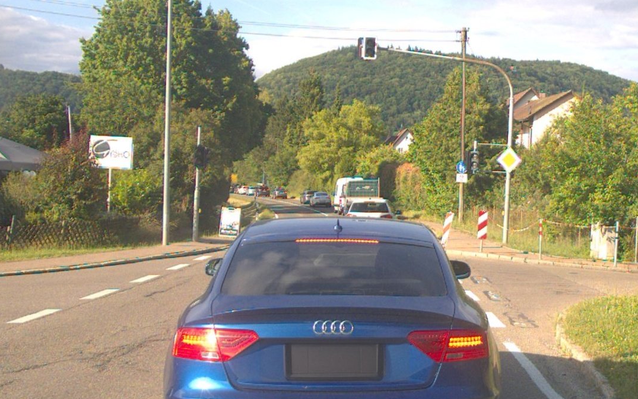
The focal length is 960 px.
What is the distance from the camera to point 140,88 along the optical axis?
228 ft

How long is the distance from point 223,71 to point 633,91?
155 ft

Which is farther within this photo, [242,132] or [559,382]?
[242,132]

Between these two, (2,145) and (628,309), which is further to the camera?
(2,145)

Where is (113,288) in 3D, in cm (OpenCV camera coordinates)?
(-358, 149, 1727)

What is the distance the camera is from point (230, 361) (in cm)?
464

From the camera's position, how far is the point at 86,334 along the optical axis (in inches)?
454

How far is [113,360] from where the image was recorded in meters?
9.51

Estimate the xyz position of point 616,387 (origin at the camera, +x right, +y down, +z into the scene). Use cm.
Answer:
(245, 148, 771)

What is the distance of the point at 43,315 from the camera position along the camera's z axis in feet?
44.6

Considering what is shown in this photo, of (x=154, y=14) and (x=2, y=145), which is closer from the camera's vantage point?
(x=2, y=145)

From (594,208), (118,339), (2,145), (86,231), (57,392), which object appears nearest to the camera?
(57,392)

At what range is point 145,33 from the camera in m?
70.6

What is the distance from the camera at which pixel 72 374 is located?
8566 mm

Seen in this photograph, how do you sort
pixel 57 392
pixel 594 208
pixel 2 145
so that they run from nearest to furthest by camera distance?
pixel 57 392 < pixel 594 208 < pixel 2 145

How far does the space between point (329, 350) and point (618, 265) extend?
2128 cm

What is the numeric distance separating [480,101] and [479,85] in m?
0.85

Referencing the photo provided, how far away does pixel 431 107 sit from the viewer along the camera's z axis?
5427cm

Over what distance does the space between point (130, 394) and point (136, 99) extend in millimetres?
50211

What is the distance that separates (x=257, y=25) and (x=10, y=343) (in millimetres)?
38571

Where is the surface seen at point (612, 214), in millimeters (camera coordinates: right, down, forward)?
(8397, 409, 26734)

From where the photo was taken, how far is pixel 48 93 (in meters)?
51.6

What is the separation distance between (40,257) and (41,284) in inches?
191
